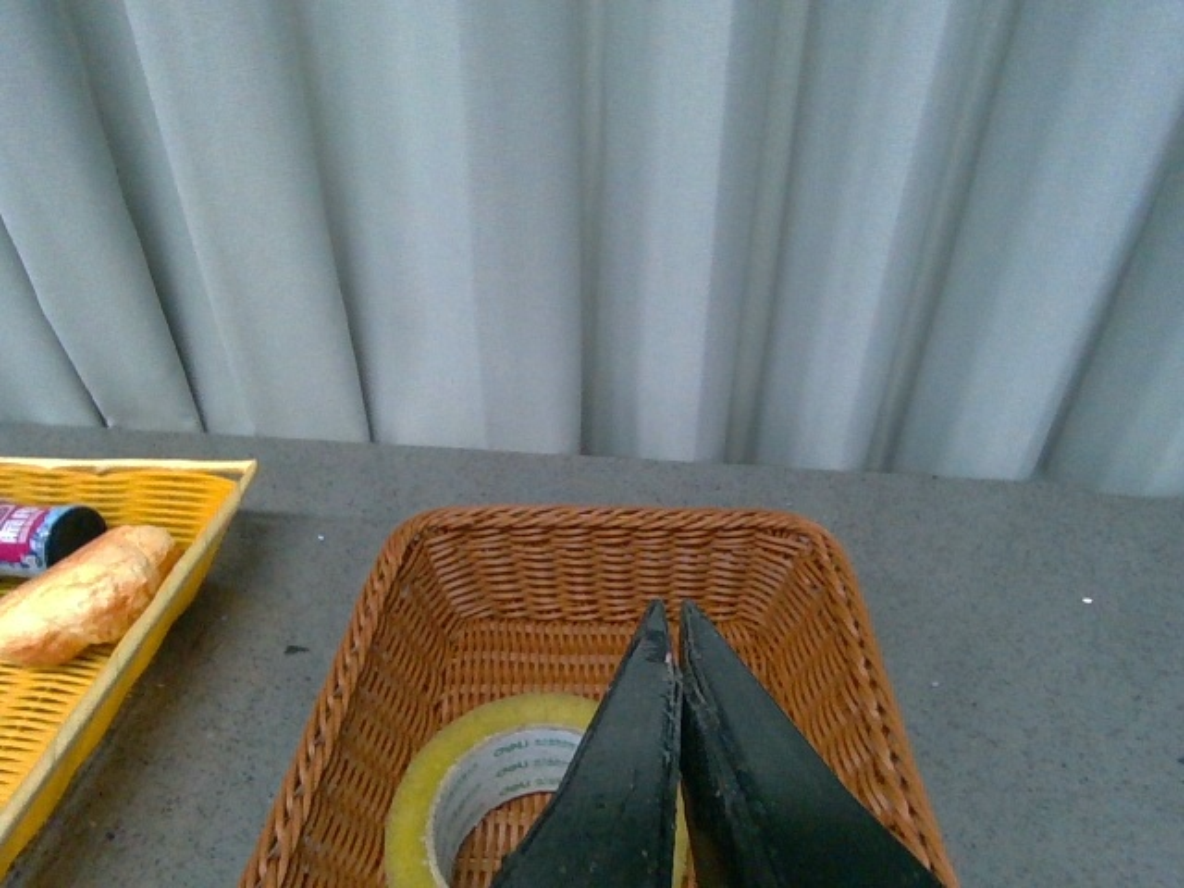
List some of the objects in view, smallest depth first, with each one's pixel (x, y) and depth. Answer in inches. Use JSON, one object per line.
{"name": "yellow tape roll", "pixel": [496, 753], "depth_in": 11.7}
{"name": "yellow basket", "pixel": [52, 720], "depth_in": 14.4}
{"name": "bread roll", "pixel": [97, 592], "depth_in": 14.7}
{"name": "brown basket", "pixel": [457, 611], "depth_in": 16.2}
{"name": "purple can", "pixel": [34, 539], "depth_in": 16.4}
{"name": "grey curtain", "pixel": [912, 235], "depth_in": 19.0}

